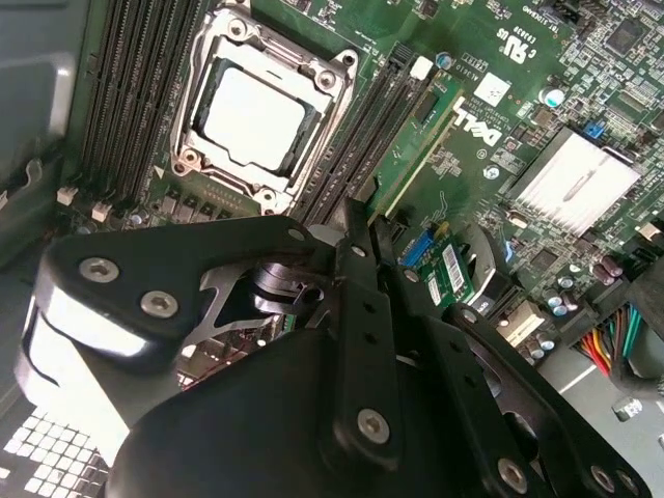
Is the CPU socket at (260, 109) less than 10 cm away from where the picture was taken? no
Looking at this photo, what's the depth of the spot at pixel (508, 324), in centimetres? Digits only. 25.3
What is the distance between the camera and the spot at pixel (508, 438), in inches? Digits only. 2.9
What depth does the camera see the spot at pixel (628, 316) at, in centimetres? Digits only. 22.3
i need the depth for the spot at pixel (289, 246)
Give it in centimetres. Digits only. 11.7
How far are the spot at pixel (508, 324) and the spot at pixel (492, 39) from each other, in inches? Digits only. 6.4
